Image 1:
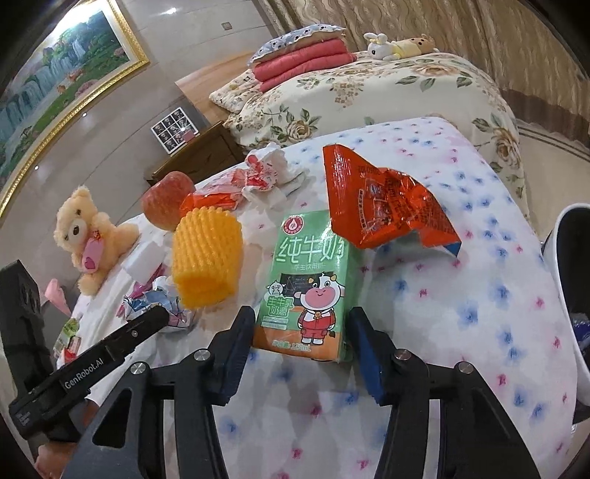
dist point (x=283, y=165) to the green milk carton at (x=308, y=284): 5.3 inches
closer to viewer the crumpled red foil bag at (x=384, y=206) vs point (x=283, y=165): the crumpled red foil bag at (x=384, y=206)
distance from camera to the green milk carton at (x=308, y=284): 4.4 inches
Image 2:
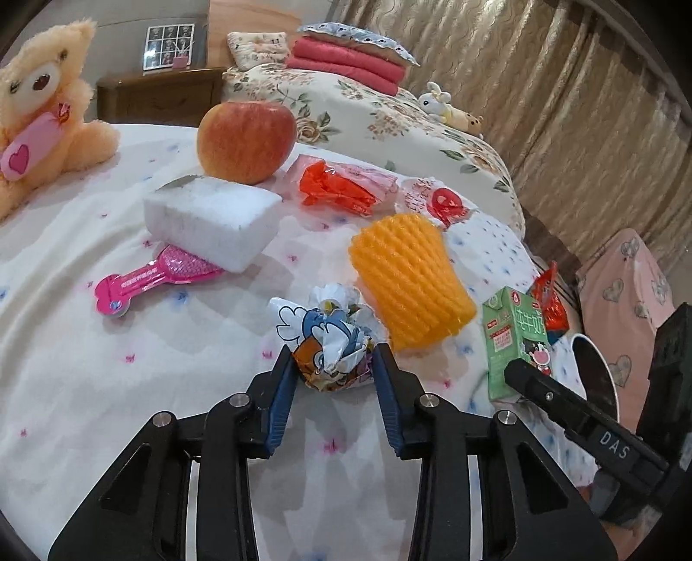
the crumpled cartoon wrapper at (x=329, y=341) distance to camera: 4.1 inches
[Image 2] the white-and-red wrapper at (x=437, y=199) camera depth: 8.5 inches
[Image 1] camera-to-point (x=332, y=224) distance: 4.5 inches
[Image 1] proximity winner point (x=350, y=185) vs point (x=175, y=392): point (x=175, y=392)
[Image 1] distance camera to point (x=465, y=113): 17.9 inches
